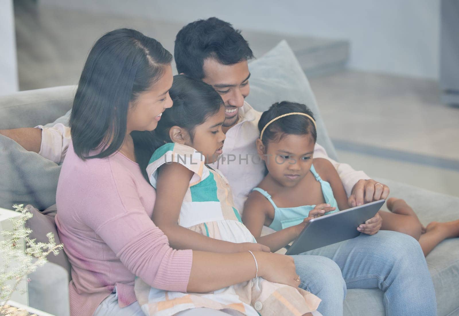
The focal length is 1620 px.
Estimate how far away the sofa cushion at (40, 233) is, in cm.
327.1
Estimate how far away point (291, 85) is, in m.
3.902
